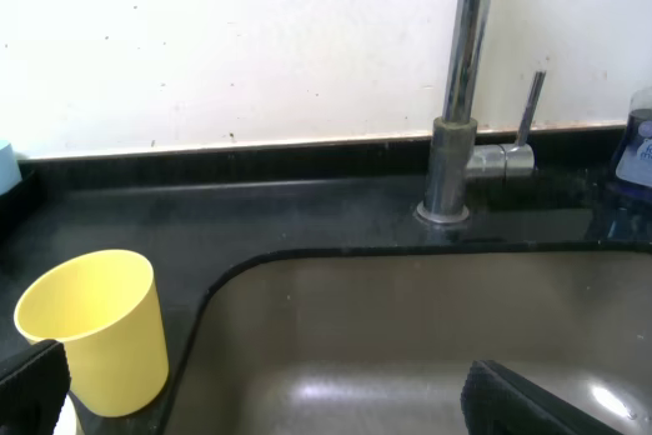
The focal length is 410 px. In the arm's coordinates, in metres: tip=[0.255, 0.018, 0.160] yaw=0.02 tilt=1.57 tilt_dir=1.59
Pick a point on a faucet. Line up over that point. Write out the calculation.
Faucet: at (455, 125)
Going straight down, the gripper lands: below the image
Offset right in the image ≈ 0.136 m
Offset up in the image ≈ 0.284 m
Image right, in the arm's axes = (cos(yaw), sin(yaw)) = (cos(0.02), sin(0.02)) = (1.000, 0.020)
Image up, in the arm's axes = (-sin(yaw), cos(yaw)) = (-0.020, 1.000)
Move = offset right × image right + offset up × image up = 0.136 × (1.000, 0.020) + 0.284 × (-0.020, 1.000) = (0.130, 0.287) m
New position = tip + move = (0.255, 0.018) + (0.130, 0.287) = (0.385, 0.305) m
Length of the move = √(0.130² + 0.287²) = 0.315 m
Lined up before moving (within 0.02 m)? 0.315 ≥ 0.02, so no
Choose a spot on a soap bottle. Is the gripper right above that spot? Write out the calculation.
Soap bottle: at (646, 138)
Going straight down, the gripper lands: below the image
Offset right in the image ≈ 0.308 m
Offset up in the image ≈ 0.301 m
Image right, in the arm's axes = (cos(yaw), sin(yaw)) = (cos(0.02), sin(0.02)) = (1.000, 0.020)
Image up, in the arm's axes = (-sin(yaw), cos(yaw)) = (-0.020, 1.000)
Move = offset right × image right + offset up × image up = 0.308 × (1.000, 0.020) + 0.301 × (-0.020, 1.000) = (0.302, 0.307) m
New position = tip + move = (0.255, 0.018) + (0.302, 0.307) = (0.557, 0.325) m
Length of the move = √(0.302² + 0.307²) = 0.431 m
Lined up (within 0.02 m)? 0.431 ≥ 0.02, so no
